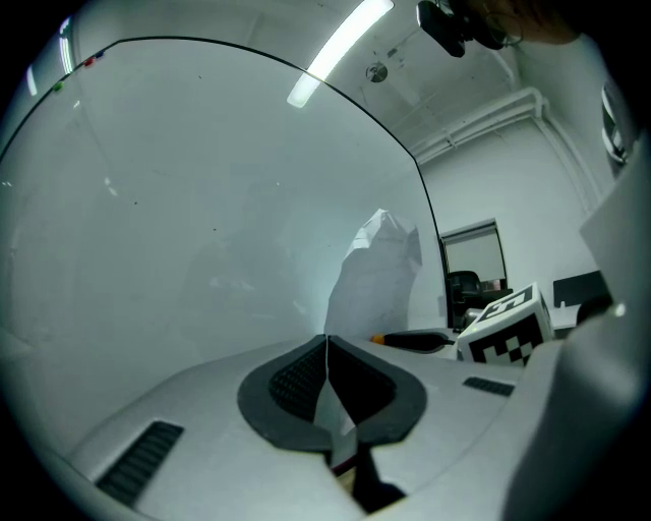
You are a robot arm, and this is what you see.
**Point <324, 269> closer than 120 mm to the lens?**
No

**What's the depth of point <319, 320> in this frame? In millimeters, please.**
164 mm

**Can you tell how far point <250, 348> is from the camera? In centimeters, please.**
11.8 cm

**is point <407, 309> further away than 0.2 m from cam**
Yes

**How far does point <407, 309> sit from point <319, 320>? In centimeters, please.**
20.2 cm

